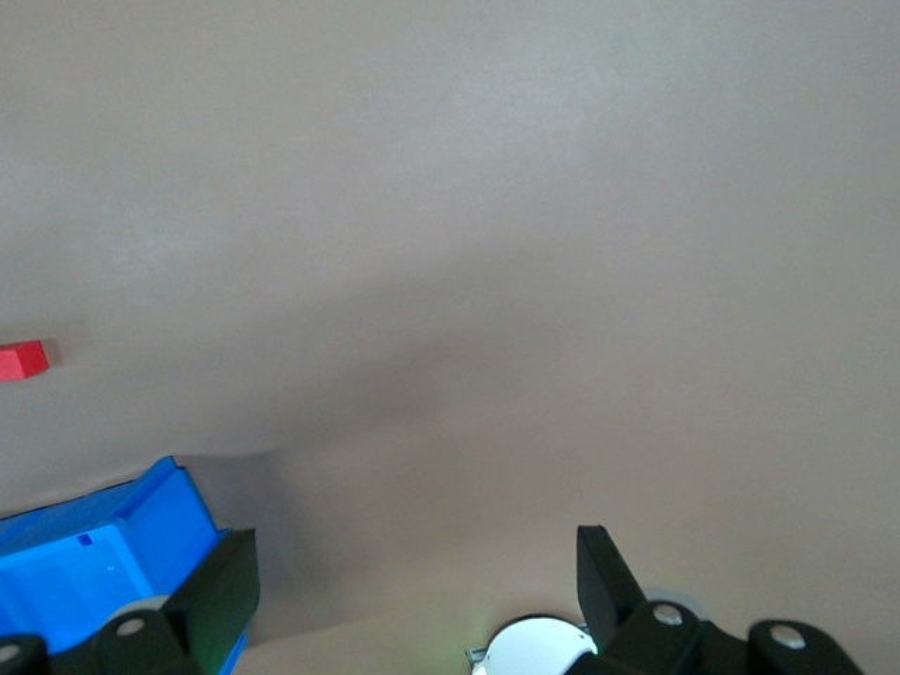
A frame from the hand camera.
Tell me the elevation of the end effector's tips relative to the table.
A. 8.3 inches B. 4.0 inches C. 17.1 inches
C.
